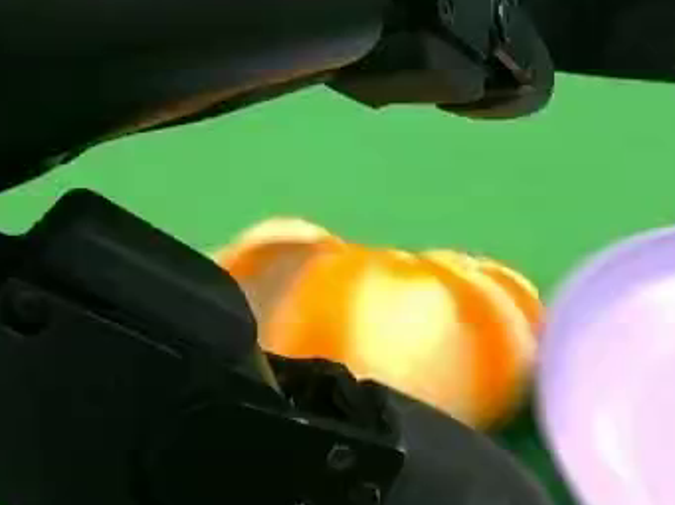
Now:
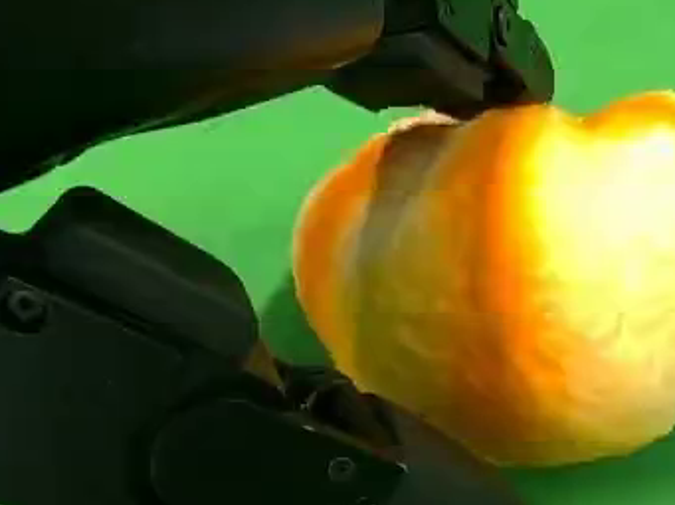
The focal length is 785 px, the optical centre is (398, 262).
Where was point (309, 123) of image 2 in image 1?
[202, 197]
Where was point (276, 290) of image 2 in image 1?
hidden
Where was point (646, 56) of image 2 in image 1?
[467, 214]
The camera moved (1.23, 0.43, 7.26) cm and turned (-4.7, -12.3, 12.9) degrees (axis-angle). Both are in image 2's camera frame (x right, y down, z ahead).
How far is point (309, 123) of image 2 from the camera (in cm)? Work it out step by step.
Match in image 1: (202, 197)
Lens distortion: small
Without the rotation = (202, 197) rotated by (4.7, 12.3, -12.9) degrees = (356, 161)
Disparity in x = 356 - 309 = 47 px
Pixels from centre = 356 - 398 = -42 px
Depth = (focal length * move right - pixels from centre * move ahead) / disparity = (785 * 1.23 - (-42) * 7.26) / 47 = (965.55 - (-304.92)) / 47 = 1270.47 / 47 = 27.0 cm
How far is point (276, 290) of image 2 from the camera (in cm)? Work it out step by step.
Match in image 1: hidden, so can't triangulate
Depth by eye ~ 20.5 cm
